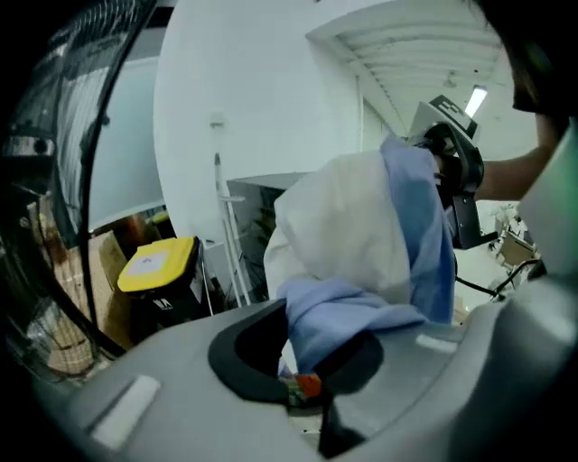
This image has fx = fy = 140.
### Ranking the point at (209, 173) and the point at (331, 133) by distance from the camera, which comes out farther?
The point at (331, 133), by depth.

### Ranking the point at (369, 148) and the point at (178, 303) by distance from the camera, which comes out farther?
The point at (369, 148), by depth.

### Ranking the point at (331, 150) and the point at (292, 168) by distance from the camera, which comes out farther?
The point at (331, 150), by depth.

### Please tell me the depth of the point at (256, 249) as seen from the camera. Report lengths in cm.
Looks like 57 centimetres.

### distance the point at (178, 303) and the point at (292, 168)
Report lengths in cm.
125 centimetres

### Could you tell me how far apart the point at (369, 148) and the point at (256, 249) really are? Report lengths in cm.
The distance is about 306 centimetres.

